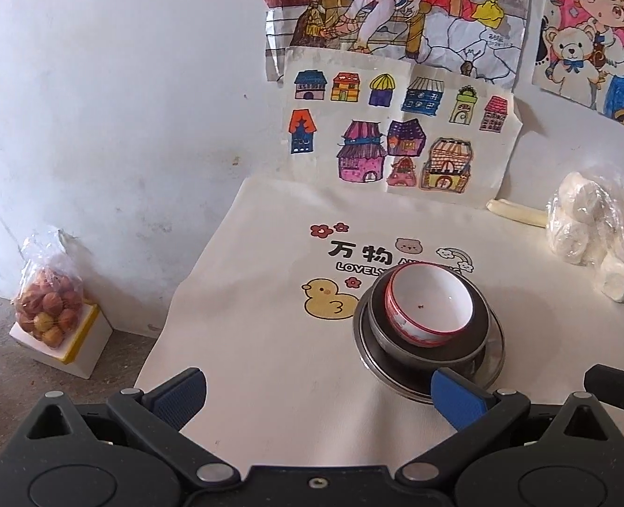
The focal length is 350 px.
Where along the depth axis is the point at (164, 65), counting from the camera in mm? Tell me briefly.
The depth is 491 millimetres.

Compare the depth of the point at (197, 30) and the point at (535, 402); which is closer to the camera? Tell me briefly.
The nearer one is the point at (535, 402).

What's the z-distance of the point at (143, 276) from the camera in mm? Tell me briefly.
I'd say 868 millimetres.

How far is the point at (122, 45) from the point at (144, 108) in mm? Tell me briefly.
approx 132 millimetres

